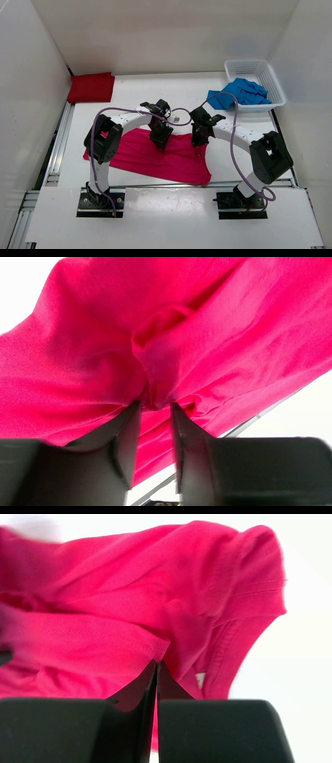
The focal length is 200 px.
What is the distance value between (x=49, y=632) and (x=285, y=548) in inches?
7.17

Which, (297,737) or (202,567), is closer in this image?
(202,567)

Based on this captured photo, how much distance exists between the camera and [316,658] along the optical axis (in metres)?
0.159

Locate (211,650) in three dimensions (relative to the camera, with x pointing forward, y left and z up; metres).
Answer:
(0.163, -0.037, -0.007)

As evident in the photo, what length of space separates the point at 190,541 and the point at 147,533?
1.12 inches

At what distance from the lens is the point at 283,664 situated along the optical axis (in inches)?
6.59

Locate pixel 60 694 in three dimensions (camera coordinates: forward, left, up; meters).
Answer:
(0.203, 0.107, -0.053)

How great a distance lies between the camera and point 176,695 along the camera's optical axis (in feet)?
0.275

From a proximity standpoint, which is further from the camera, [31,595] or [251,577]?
[31,595]

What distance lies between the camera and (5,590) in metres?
0.165

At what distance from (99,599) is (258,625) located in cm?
11.9

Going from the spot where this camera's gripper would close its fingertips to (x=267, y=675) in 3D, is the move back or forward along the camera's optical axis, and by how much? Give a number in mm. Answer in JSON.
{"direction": "forward", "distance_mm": 27}

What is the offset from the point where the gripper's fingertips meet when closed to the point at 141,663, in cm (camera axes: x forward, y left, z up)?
(1.4, 1.3, -0.1)

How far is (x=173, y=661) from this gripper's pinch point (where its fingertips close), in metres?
0.015

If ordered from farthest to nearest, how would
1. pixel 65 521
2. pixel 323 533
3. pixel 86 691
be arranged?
pixel 86 691 → pixel 65 521 → pixel 323 533

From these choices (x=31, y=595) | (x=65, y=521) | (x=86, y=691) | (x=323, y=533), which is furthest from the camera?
(x=86, y=691)

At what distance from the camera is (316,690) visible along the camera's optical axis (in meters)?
0.176

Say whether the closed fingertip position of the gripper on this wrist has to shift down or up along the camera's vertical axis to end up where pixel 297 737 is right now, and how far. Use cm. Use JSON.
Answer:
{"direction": "down", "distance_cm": 8.5}

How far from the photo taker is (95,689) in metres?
0.199

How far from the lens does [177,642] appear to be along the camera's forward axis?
0.500ft

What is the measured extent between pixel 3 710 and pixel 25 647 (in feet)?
0.597

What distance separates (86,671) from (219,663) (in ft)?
0.381

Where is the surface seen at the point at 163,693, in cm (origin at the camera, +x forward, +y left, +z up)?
(8.6, 0.1, -2.2)

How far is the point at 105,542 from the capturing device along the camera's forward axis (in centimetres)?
13.9

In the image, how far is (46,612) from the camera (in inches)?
6.47

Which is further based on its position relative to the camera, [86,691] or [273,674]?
[86,691]

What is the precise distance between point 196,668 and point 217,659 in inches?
0.78
